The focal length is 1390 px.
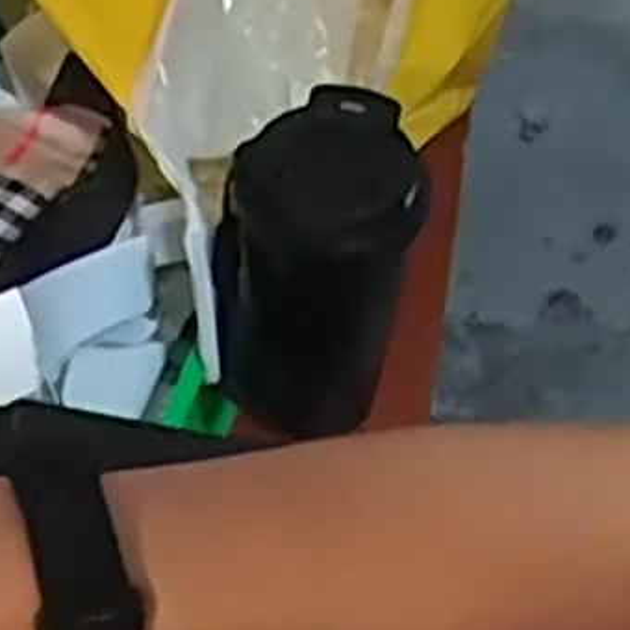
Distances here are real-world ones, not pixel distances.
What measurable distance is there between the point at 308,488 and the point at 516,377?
0.921 m

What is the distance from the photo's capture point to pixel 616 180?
108.9cm

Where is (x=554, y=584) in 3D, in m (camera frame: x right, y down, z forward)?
(0.069, 0.077, 0.401)

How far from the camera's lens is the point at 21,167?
2.443 ft

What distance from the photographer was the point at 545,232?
1.169 meters

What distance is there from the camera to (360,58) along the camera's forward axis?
0.744 metres

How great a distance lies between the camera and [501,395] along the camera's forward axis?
1.320 metres

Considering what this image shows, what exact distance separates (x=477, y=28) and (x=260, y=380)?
22.6 centimetres

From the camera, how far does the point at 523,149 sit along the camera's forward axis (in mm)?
1105

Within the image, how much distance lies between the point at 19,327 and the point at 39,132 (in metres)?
0.266

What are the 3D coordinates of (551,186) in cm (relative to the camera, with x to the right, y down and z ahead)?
(19.3, -10.5, 113.0)

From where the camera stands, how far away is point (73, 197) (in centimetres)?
74.2

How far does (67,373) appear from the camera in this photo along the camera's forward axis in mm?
717

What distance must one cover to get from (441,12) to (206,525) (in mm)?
395

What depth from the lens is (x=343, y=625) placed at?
0.405 m

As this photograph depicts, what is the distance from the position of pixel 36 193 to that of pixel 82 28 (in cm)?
9.3

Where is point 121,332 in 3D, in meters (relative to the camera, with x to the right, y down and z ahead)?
(-0.101, 0.009, 0.725)
